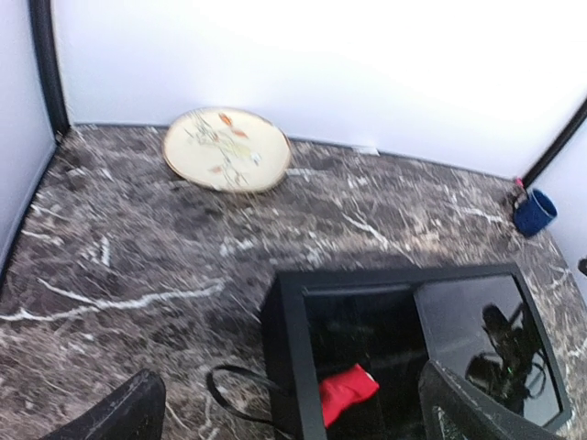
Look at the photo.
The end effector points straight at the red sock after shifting 5.4 centimetres right and 15.9 centimetres down.
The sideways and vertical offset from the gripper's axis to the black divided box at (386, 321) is 10.6 centimetres right and 14.1 centimetres down.
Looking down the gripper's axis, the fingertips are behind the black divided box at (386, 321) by 18.5 centimetres.
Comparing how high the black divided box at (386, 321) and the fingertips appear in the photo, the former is higher.
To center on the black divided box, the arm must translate right.
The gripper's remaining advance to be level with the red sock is 11.2 centimetres.
